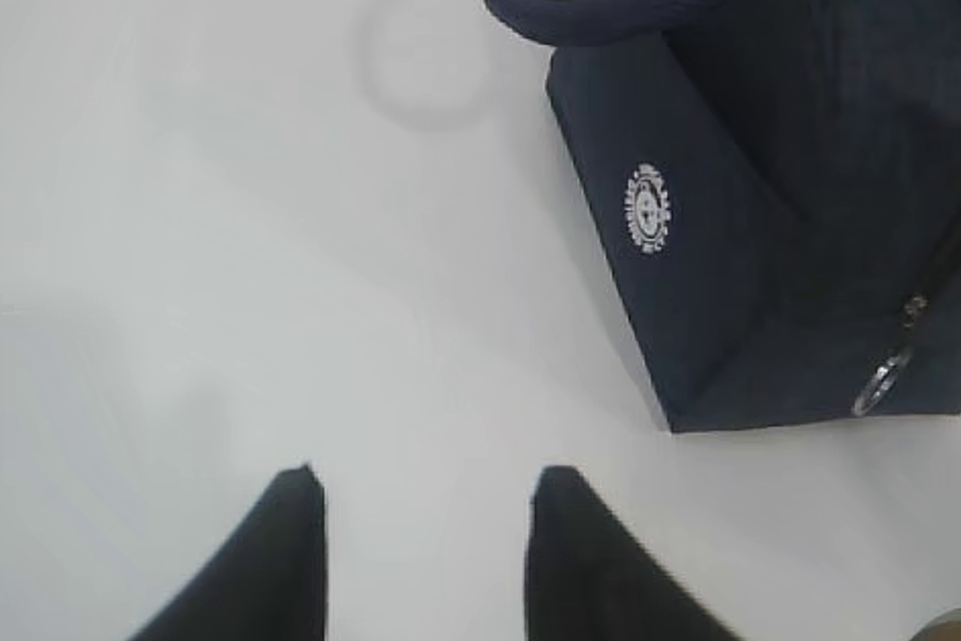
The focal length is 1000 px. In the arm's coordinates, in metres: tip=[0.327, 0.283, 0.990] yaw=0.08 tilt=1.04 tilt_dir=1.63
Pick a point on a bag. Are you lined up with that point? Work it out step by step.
Bag: pixel (804, 78)
Spot straight below the gripper: below the image
Offset right in the image ≈ 0.106 m
Offset up in the image ≈ 0.166 m
Image right, in the arm's axes = (cos(yaw), sin(yaw)) = (cos(0.08), sin(0.08)) = (0.997, 0.080)
Image up, in the arm's axes = (-sin(yaw), cos(yaw)) = (-0.080, 0.997)
Move = offset right × image right + offset up × image up = 0.106 × (0.997, 0.080) + 0.166 × (-0.080, 0.997) = (0.092, 0.174) m
New position = tip + move = (0.327, 0.283) + (0.092, 0.174) = (0.419, 0.457) m
Length of the move = √(0.092² + 0.174²) = 0.197 m
Lined up (within 0.02 m)? 0.197 ≥ 0.02, so no
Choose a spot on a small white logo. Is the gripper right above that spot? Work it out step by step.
Small white logo: pixel (645, 194)
Spot straight below the gripper: below the image
Offset right in the image ≈ 0.090 m
Offset up in the image ≈ 0.207 m
Image right, in the arm's axes = (cos(yaw), sin(yaw)) = (cos(0.08), sin(0.08)) = (0.997, 0.080)
Image up, in the arm's axes = (-sin(yaw), cos(yaw)) = (-0.080, 0.997)
Move = offset right × image right + offset up × image up = 0.090 × (0.997, 0.080) + 0.207 × (-0.080, 0.997) = (0.073, 0.214) m
New position = tip + move = (0.327, 0.283) + (0.073, 0.214) = (0.400, 0.497) m
Length of the move = √(0.073² + 0.214²) = 0.226 m
Lined up (within 0.02 m)? 0.226 ≥ 0.02, so no
